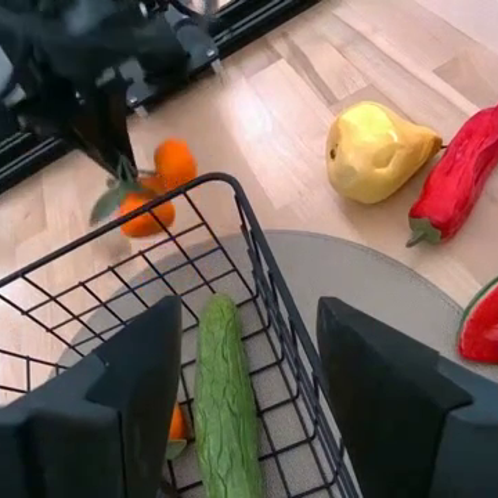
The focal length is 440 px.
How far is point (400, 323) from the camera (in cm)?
31.7
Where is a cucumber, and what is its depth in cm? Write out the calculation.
Location: (226, 417)
Opposite edges: (195, 399), (252, 395)
Size in the image = sqrt((252 - 195)**2 + (399 - 395)**2) = 57 px
Physical size ~ 4.0 cm
Distance = focal length * physical size / size in the image = 440 * 4.0 / 57 = 30.9 cm
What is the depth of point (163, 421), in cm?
8.7
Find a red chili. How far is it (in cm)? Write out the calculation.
Location: (440, 209)
Opposite edges: (442, 158), (483, 183)
Size in the image = sqrt((483 - 442)**2 + (183 - 158)**2) = 48 px
Physical size ~ 3.5 cm
Distance = focal length * physical size / size in the image = 440 * 3.5 / 48 = 32.1 cm
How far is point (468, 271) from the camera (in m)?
0.316
